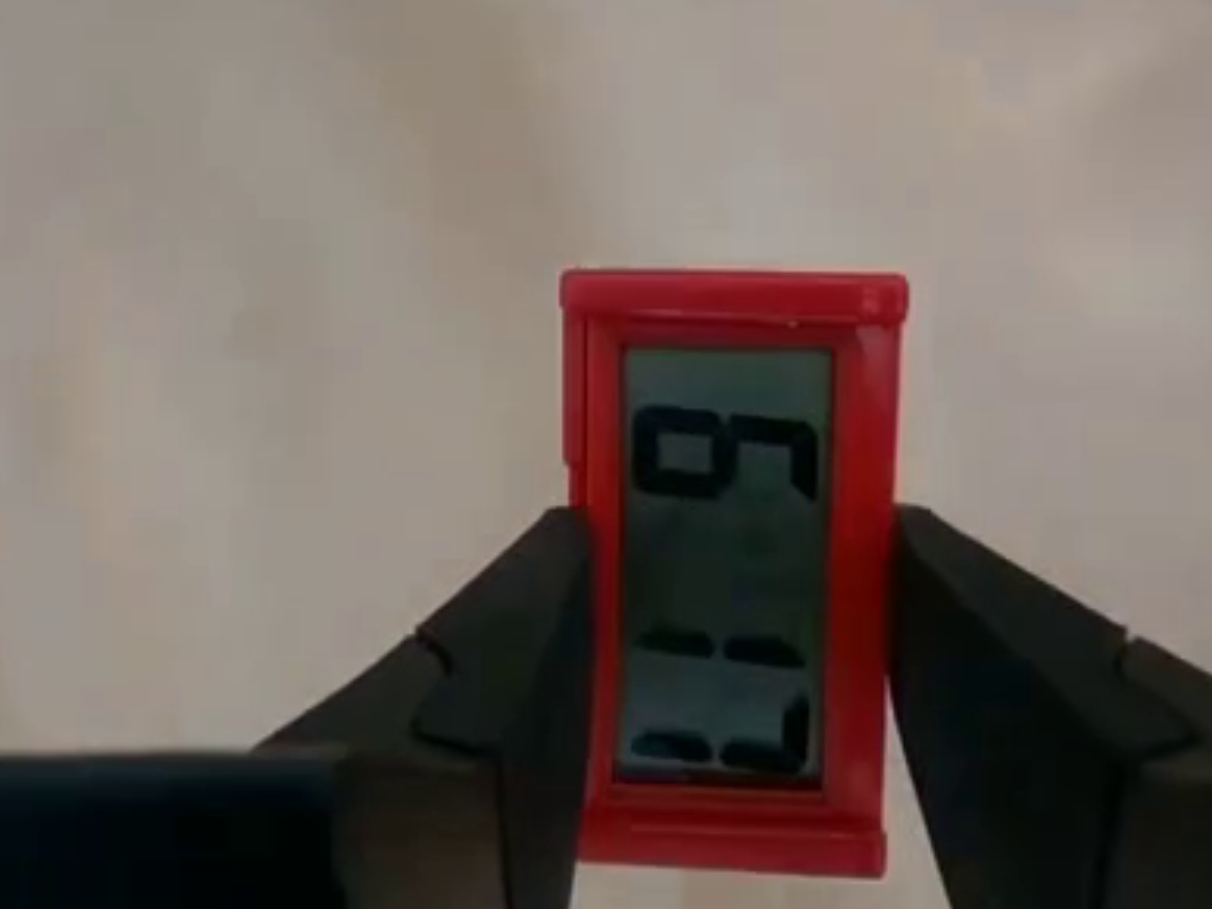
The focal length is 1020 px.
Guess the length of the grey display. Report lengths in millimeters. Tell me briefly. 44 mm or so.
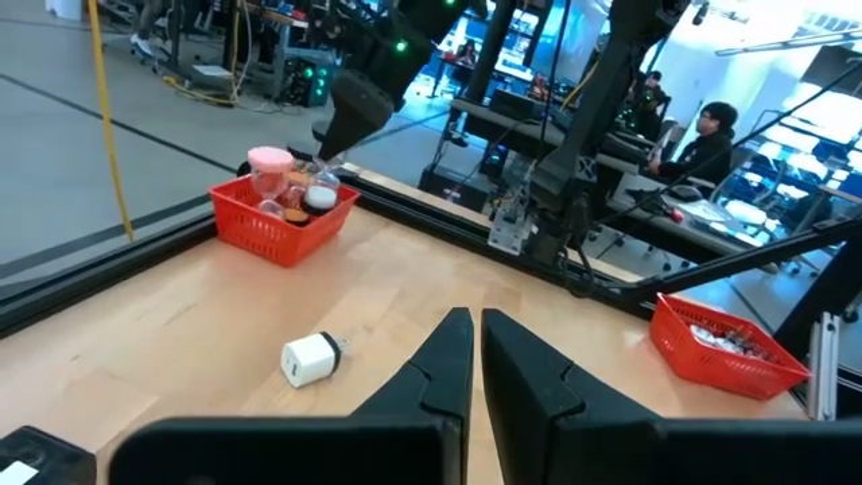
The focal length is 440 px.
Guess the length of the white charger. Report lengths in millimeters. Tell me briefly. 48 mm or so.
